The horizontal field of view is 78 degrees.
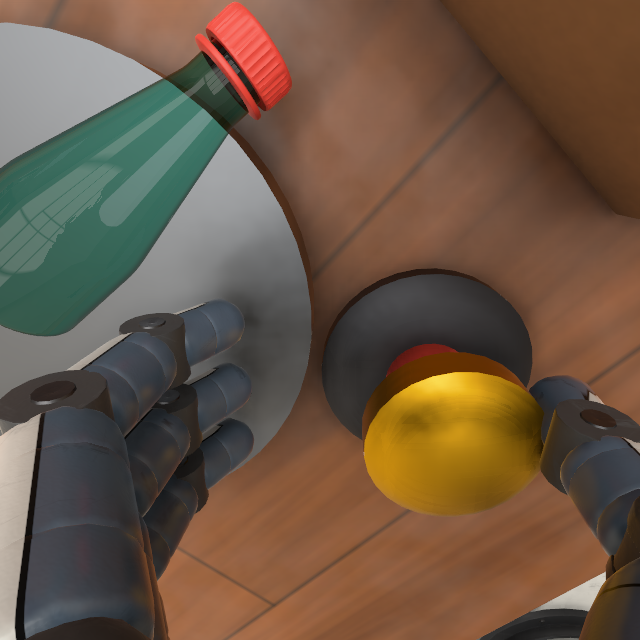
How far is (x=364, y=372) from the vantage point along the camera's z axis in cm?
15.8

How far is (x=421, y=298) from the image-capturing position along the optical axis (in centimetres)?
14.6

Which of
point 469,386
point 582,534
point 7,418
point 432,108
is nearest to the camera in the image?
point 7,418

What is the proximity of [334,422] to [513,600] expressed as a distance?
0.162 meters

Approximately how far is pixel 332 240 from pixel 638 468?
0.112 m

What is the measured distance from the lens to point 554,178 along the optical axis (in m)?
0.140

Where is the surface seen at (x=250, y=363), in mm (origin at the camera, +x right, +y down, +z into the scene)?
(-26, 16, 149)

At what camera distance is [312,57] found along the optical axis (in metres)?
0.129

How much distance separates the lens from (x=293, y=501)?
206 millimetres

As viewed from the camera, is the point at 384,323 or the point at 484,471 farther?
the point at 384,323

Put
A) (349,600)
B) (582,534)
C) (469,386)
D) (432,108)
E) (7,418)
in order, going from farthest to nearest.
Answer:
1. (349,600)
2. (582,534)
3. (432,108)
4. (469,386)
5. (7,418)

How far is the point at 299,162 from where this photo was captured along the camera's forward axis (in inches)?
5.58

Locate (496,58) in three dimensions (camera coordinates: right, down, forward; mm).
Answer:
(54, -81, 122)

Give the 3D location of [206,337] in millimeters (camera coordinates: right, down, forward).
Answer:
(-32, 5, 110)

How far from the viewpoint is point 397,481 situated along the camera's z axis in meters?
0.122

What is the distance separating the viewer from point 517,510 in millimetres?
202

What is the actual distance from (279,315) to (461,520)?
153mm

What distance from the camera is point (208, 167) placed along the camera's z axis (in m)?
0.123

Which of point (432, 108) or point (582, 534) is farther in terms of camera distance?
point (582, 534)

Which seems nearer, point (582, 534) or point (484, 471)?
point (484, 471)

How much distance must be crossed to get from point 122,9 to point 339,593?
0.956ft

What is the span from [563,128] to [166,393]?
0.145 meters

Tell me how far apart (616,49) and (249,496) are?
0.216 metres
